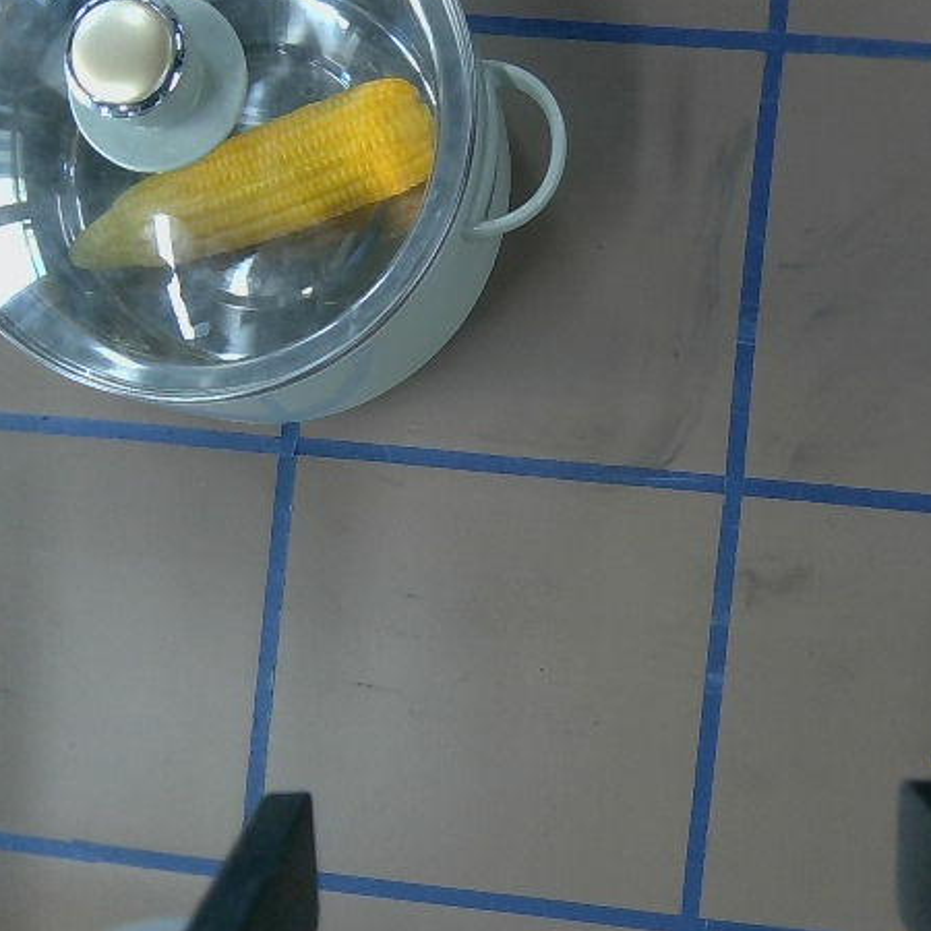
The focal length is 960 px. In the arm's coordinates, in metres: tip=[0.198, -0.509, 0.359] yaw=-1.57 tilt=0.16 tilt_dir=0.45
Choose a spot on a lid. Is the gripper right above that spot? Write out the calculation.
Lid: at (71, 79)
Going straight down, the gripper lands at: (599, 592)
Error right in the picture ≈ -0.182 m
Error up in the picture ≈ 0.200 m
Picture right, in the arm's axes = (cos(yaw), sin(yaw)) = (cos(-1.57), sin(-1.57)) = (0.001, -1.000)
Picture up, in the arm's axes = (-sin(yaw), cos(yaw)) = (1.000, 0.001)
Move = error right · picture right + error up · picture up = -0.182 · (0.001, -1.000) + 0.200 · (1.000, 0.001) = (0.200, 0.182) m
New position = tip + move = (0.198, -0.509) + (0.200, 0.182) = (0.398, -0.327) m
Distance to move = √(0.200² + 0.182²) = 0.270 m
Lined up (within 0.02 m)? 0.270 ≥ 0.02, so no
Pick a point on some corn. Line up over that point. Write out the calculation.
Corn: at (350, 152)
Going straight down, the gripper lands at: (599, 592)
Error right in the picture ≈ -0.109 m
Error up in the picture ≈ 0.208 m
Picture right, in the arm's axes = (cos(yaw), sin(yaw)) = (cos(-1.57), sin(-1.57)) = (0.001, -1.000)
Picture up, in the arm's axes = (-sin(yaw), cos(yaw)) = (1.000, 0.001)
Move = error right · picture right + error up · picture up = -0.109 · (0.001, -1.000) + 0.208 · (1.000, 0.001) = (0.208, 0.109) m
New position = tip + move = (0.198, -0.509) + (0.208, 0.109) = (0.406, -0.400) m
Distance to move = √(0.208² + 0.109²) = 0.235 m
Already lined up (within 0.02 m)? 0.235 ≥ 0.02, so no
